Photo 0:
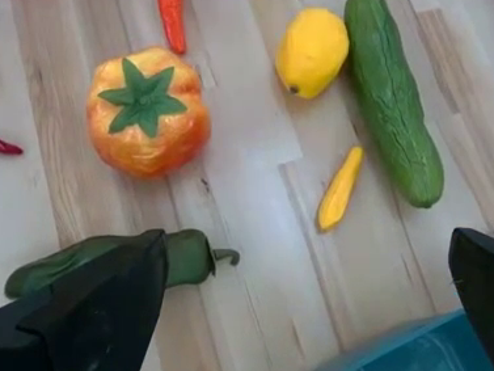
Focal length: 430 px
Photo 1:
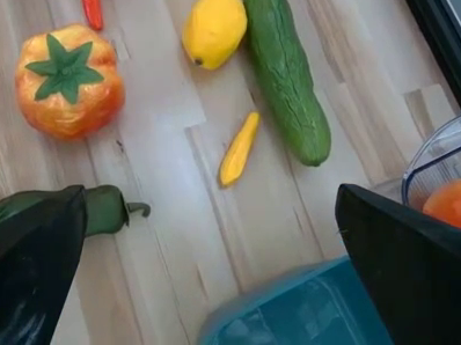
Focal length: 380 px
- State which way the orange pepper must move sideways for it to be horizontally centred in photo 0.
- right
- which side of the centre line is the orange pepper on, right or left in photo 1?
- left
